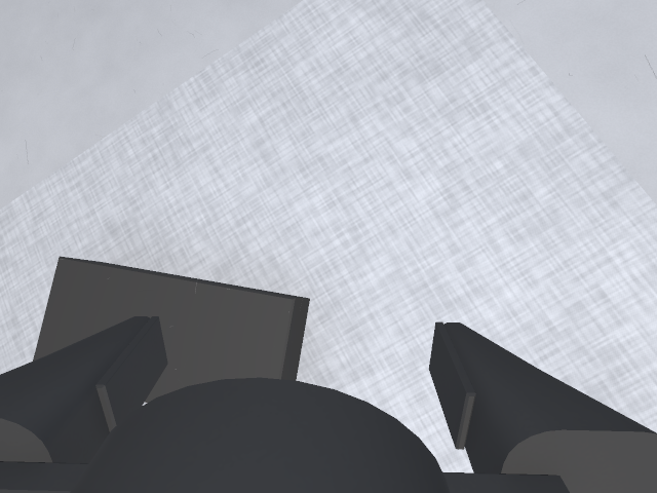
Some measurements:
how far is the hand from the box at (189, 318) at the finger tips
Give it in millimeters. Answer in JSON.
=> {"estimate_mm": 72}
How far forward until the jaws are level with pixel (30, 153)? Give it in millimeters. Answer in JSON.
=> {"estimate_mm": 137}
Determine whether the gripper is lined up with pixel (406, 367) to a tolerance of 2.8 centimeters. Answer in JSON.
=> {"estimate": false}
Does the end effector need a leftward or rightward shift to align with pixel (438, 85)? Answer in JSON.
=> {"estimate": "right"}
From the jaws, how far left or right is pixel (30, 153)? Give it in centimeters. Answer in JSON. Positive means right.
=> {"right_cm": -17.5}
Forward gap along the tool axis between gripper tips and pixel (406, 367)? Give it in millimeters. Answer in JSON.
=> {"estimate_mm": 43}
